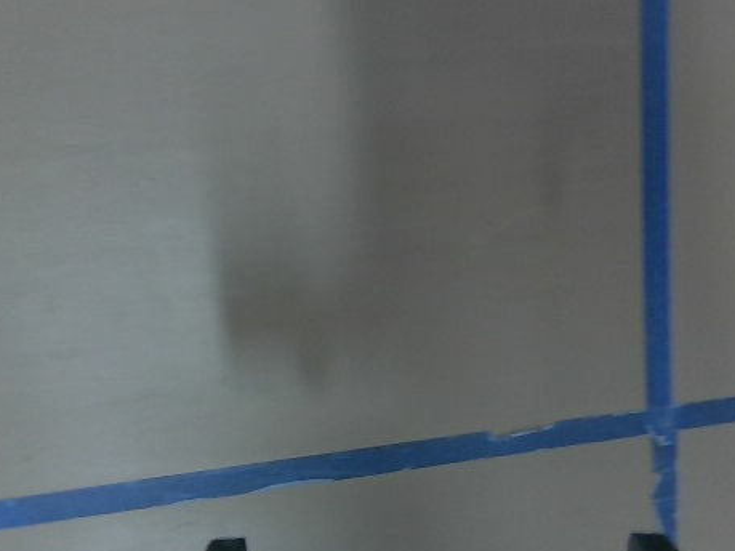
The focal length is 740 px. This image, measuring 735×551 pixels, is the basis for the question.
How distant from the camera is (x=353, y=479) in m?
0.25

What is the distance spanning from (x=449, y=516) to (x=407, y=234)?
0.10 meters

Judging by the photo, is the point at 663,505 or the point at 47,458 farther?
the point at 663,505

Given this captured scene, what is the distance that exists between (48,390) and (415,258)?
0.12 metres

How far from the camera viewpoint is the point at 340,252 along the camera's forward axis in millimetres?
242

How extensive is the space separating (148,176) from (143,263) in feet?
0.09

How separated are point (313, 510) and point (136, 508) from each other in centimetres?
5.8

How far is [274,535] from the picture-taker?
25.2 cm

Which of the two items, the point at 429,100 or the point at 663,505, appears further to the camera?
the point at 663,505

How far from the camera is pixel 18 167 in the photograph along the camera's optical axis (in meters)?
0.23

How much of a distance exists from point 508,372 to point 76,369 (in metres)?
0.14

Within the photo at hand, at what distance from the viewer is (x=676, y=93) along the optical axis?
24.9cm

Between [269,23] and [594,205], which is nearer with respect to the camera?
[269,23]

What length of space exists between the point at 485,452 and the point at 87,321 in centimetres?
14.0

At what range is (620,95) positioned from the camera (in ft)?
0.81

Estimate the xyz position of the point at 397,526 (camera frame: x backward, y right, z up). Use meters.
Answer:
(-0.257, 0.011, -0.088)

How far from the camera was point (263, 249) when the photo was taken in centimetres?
23.8

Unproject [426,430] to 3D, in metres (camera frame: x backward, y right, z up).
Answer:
(-0.254, 0.020, -0.053)

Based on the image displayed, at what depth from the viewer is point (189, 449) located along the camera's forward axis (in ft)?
0.80

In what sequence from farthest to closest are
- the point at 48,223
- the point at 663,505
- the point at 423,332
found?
the point at 663,505, the point at 423,332, the point at 48,223

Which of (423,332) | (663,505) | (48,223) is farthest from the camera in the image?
(663,505)

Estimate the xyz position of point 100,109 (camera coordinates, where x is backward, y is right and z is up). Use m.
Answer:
(-0.226, -0.080, 0.050)

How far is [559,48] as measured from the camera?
24.2cm
